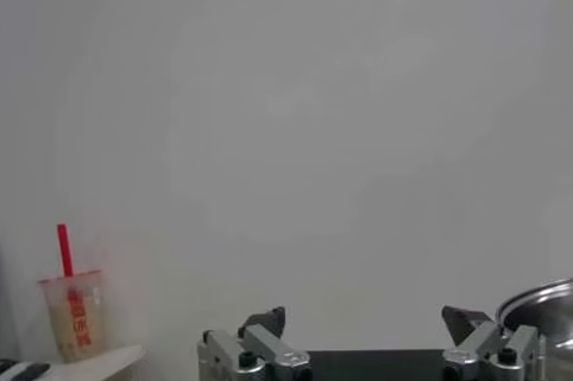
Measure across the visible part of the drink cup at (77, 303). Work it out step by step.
Real size ≈ 20.1 cm
Endpoints: (58, 241), (93, 355)
Apparent size = √((93 - 58)² + (355 - 241)²) = 119 px
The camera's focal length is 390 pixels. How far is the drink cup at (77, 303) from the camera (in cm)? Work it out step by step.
Distance from the camera = focal length × real size / apparent size = 390 × 20.1 / 119 = 65.9 cm
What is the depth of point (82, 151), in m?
0.695
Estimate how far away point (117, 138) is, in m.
0.689
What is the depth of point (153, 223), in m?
0.686
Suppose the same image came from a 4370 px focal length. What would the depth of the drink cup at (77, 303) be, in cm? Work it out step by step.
Distance from the camera = focal length × real size / apparent size = 4370 × 20.1 / 119 = 738.1 cm
